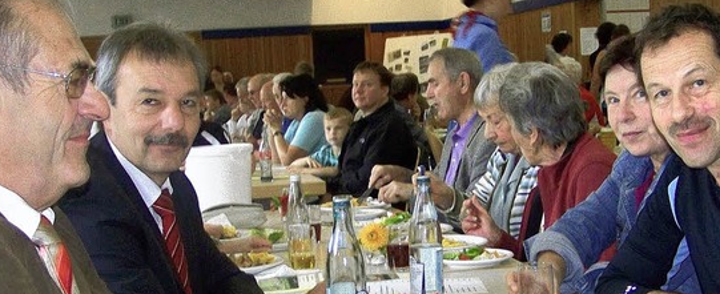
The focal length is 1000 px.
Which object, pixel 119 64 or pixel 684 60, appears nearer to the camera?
pixel 684 60

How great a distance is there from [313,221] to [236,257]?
39cm

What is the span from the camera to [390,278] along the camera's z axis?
2.73 m

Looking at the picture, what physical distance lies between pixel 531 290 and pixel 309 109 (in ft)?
18.4

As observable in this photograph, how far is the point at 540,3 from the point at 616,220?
10193 mm

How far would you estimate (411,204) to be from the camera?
143 inches

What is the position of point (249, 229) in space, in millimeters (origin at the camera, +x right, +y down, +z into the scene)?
(-420, 314, 3781)

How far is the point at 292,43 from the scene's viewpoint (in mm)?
16384

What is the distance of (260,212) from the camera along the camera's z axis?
395 cm

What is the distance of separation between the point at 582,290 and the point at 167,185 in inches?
43.1

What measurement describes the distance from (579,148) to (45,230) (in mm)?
2027

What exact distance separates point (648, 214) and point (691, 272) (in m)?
0.17

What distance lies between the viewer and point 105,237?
207 cm

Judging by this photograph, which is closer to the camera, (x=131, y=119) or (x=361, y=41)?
(x=131, y=119)

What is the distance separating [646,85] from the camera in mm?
2151

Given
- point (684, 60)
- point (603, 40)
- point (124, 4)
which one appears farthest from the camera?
point (124, 4)

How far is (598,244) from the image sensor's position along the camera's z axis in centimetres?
276

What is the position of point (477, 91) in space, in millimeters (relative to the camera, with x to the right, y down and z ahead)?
(428, -204, 3650)

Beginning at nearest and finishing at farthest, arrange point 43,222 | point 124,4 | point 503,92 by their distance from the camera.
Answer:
point 43,222 < point 503,92 < point 124,4

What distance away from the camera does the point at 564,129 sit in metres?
3.15

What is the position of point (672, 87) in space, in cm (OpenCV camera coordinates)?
(64, -12, 205)

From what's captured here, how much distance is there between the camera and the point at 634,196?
270 cm

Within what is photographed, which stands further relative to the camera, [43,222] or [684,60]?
[684,60]
